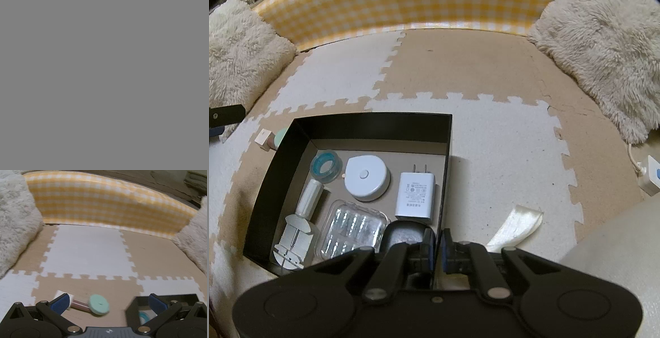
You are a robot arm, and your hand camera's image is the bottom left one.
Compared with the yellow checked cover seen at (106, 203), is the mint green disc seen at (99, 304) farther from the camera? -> nope
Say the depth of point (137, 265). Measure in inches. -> 15.5
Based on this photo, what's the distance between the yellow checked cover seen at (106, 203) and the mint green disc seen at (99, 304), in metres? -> 0.387
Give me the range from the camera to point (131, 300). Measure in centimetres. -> 28.5
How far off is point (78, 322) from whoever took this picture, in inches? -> 8.7
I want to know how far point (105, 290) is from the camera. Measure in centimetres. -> 29.8
